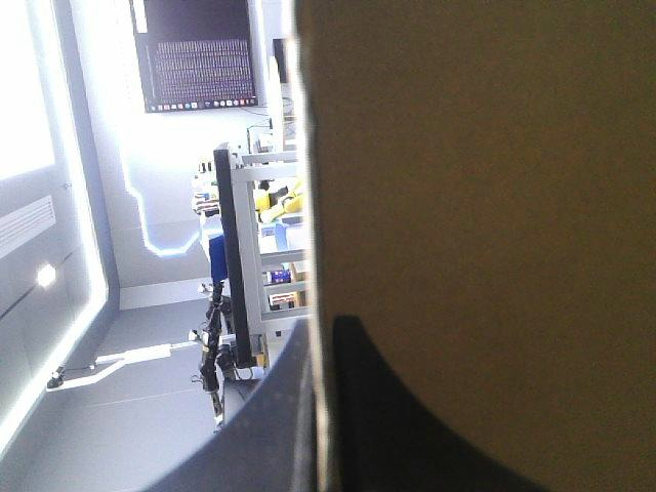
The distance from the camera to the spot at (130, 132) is 4.43 m.
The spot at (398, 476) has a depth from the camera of 0.06 m.
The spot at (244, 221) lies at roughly 1.70 m from the camera.
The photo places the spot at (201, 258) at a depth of 4.85 m.
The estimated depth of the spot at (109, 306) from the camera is 4.59 m.
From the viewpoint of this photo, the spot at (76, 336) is 4.09 m away.
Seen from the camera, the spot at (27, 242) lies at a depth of 3.65 m.
